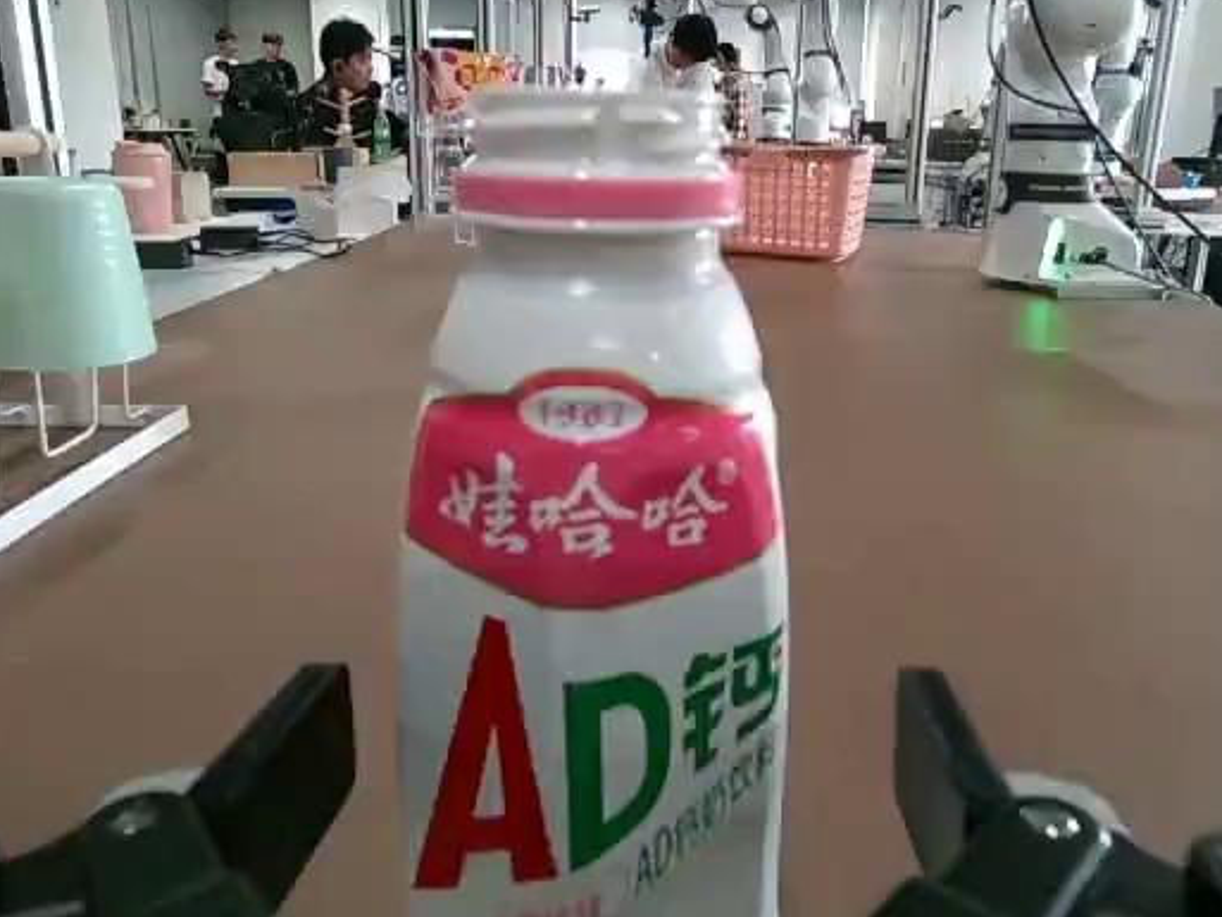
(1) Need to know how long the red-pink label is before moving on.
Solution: 5.0 centimeters
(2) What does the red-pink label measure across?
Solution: 3.0 centimeters
